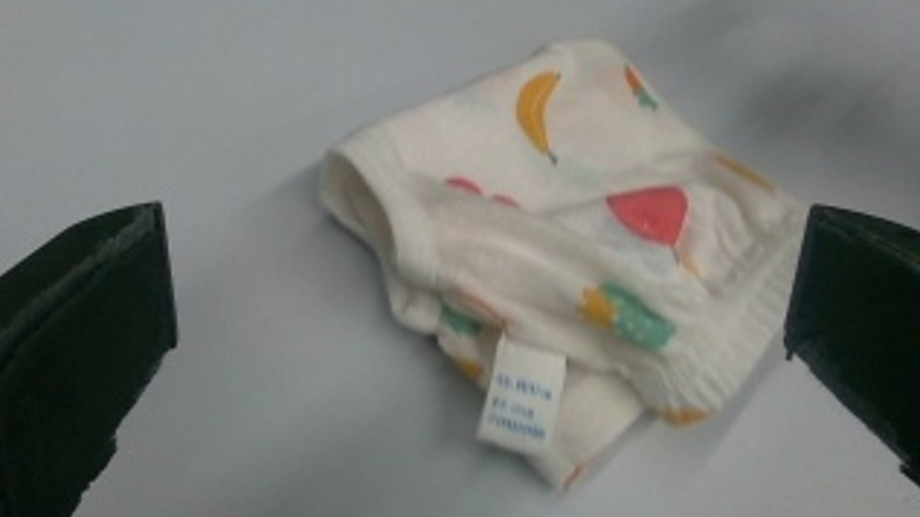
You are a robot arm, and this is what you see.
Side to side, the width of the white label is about 0.8 inches.
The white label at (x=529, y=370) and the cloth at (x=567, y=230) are 1.6 inches apart.
